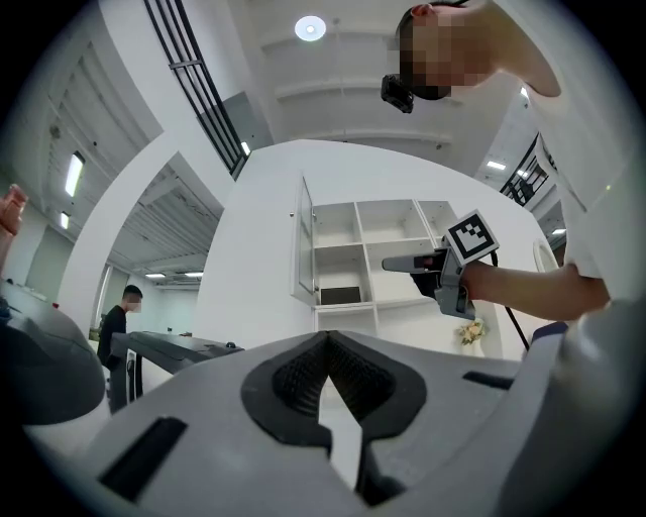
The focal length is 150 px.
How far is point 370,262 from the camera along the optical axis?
1.008m

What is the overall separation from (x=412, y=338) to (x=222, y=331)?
1.273m

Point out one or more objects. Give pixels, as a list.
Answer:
- door (303, 247)

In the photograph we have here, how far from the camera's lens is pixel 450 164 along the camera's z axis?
14.063 ft

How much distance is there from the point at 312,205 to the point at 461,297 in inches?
35.52

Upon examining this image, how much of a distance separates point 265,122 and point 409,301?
4.204 m

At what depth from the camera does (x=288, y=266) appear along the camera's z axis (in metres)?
1.075

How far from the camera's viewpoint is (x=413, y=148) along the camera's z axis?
4.134 meters

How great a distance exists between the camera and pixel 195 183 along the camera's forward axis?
3.766 ft

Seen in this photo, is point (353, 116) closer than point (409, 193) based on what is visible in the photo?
No

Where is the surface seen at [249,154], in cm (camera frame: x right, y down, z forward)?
(-126.1, -171.6, 213.9)

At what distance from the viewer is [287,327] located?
34.91 inches

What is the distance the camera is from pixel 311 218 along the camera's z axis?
85.0cm

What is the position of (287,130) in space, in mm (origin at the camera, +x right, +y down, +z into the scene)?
(-1105, -3719, 3676)

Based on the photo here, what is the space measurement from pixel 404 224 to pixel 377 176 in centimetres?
67.4

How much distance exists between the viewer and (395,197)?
126.4cm

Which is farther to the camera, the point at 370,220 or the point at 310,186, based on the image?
the point at 310,186

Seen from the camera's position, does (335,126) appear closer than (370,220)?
No
